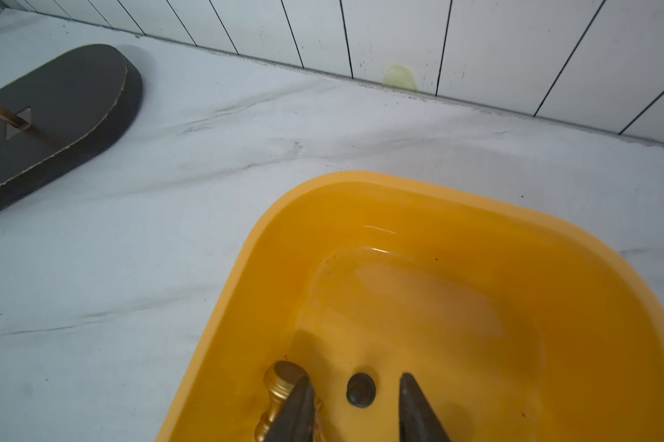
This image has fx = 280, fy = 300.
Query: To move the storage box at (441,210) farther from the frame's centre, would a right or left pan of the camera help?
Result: left
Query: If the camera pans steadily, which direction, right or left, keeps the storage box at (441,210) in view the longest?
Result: right
